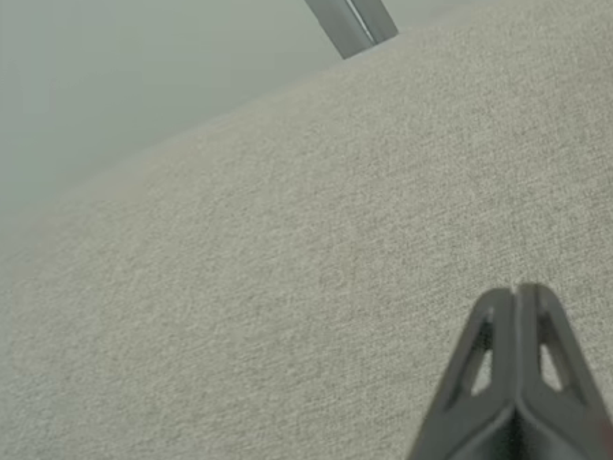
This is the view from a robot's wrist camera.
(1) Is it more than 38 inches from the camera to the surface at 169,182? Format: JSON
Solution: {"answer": false}
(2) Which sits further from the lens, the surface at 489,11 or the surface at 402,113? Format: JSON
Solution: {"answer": "surface at 489,11"}
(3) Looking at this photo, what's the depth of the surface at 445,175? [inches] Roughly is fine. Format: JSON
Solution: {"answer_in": 10}
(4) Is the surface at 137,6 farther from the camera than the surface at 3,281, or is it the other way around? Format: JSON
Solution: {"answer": "surface at 137,6"}
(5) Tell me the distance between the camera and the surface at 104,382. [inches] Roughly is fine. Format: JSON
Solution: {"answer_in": 12}
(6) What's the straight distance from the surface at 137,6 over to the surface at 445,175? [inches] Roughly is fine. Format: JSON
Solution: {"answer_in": 24}
